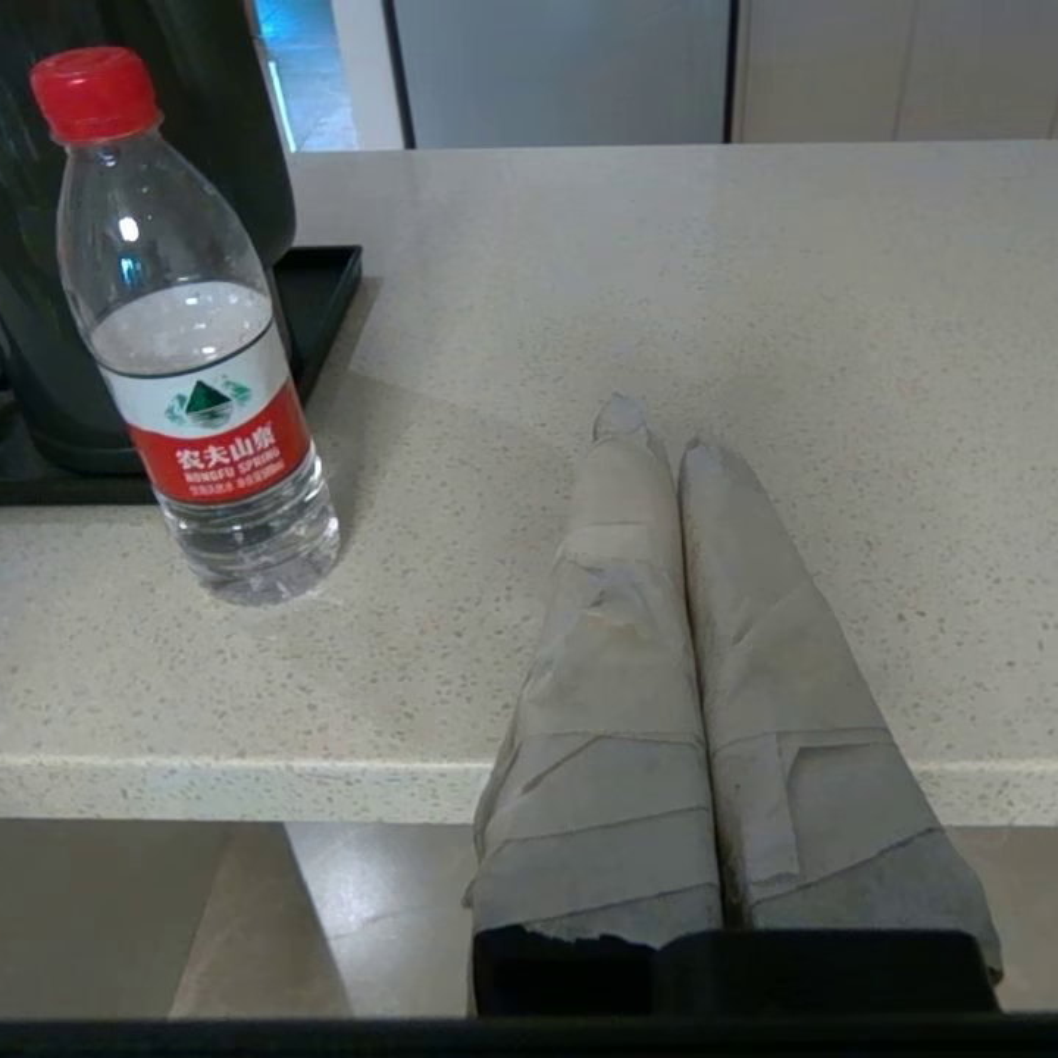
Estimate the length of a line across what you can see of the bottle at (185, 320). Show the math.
Physical size: about 6.1 cm
Endpoints: (97, 361), (266, 283)
Apparent size = sqrt((266 - 97)^2 + (361 - 283)^2) = 186 px
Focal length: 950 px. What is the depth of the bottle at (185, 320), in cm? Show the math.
Distance = focal length * physical size / apparent size = 950 * 6.1 / 186 = 31.2 cm
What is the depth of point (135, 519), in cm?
43.3
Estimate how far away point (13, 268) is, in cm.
38.7
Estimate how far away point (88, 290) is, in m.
0.296
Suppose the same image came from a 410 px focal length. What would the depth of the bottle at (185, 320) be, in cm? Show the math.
Distance = focal length * physical size / apparent size = 410 * 6.1 / 186 = 13.4 cm
